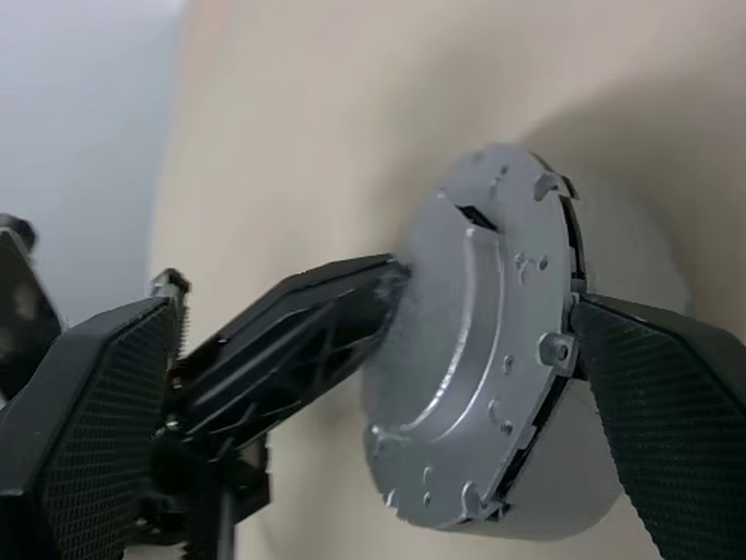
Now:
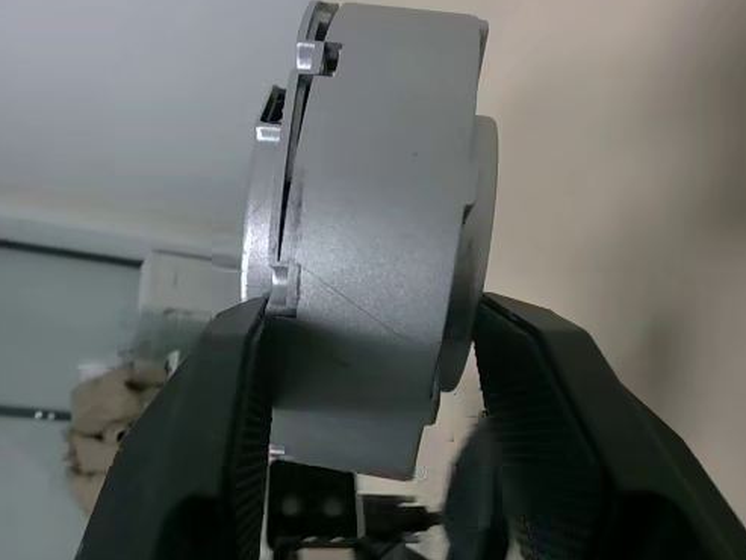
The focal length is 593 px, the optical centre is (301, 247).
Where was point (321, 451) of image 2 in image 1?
moved
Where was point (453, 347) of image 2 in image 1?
on the gripper
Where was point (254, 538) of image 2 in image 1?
on the gripper
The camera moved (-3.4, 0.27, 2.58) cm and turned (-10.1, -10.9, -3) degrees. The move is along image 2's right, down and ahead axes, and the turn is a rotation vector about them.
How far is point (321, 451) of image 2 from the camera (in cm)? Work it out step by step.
Match in image 1: it moved, so can't triangulate
Depth ≈ 9.8 cm
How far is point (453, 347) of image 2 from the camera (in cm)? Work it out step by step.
Match in image 1: it moves with the camera, so can't triangulate
Depth ≈ 9.1 cm
